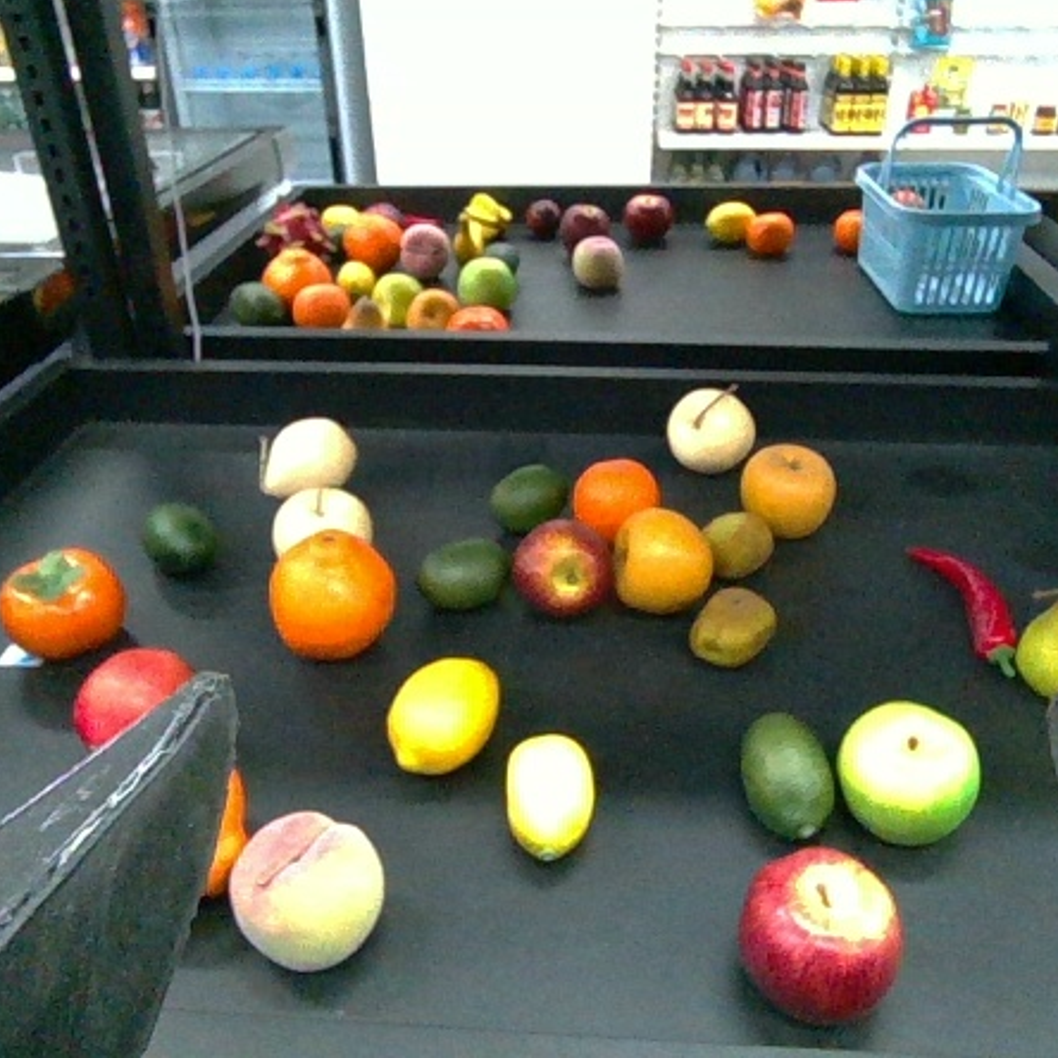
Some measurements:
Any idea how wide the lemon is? Around 7.5 cm, I'd say.
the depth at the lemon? Close to 62.1 cm.
